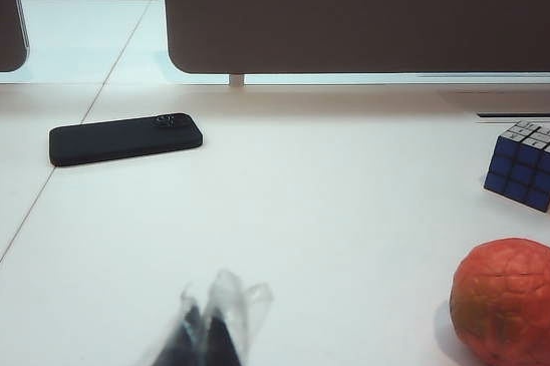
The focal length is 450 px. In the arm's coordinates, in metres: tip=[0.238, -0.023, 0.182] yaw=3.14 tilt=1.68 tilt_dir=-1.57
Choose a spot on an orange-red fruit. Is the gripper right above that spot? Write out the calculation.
Orange-red fruit: pixel (509, 307)
Where the gripper would land: below the picture
Gap right in the picture ≈ 0.145 m
Gap up in the picture ≈ 0.115 m
Picture right, in the arm's axes = (cos(yaw), sin(yaw)) = (cos(3.14), sin(3.14)) = (-1.000, 0.002)
Picture up, in the arm's axes = (-sin(yaw), cos(yaw)) = (-0.002, -1.000)
Move = gap right · picture right + gap up · picture up = 0.145 · (-1.000, 0.002) + 0.115 · (-0.002, -1.000) = (-0.145, -0.115) m
New position = tip + move = (0.238, -0.023) + (-0.145, -0.115) = (0.093, -0.138) m
Length of the move = √((-0.145)² + (-0.115)²) = 0.185 m
Lined up (within 0.02 m)? 0.185 ≥ 0.02, so no
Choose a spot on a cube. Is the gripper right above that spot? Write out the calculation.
Cube: pixel (525, 163)
Where the gripper would land: below the picture
Gap right in the picture ≈ 0.260 m
Gap up in the picture ≈ 0.307 m
Picture right, in the arm's axes = (cos(yaw), sin(yaw)) = (cos(3.14), sin(3.14)) = (-1.000, 0.002)
Picture up, in the arm's axes = (-sin(yaw), cos(yaw)) = (-0.002, -1.000)
Move = gap right · picture right + gap up · picture up = 0.260 · (-1.000, 0.002) + 0.307 · (-0.002, -1.000) = (-0.261, -0.306) m
New position = tip + move = (0.238, -0.023) + (-0.261, -0.306) = (-0.023, -0.329) m
Length of the move = √((-0.261)² + (-0.306)²) = 0.402 m
Lined up (within 0.02 m)? 0.402 ≥ 0.02, so no
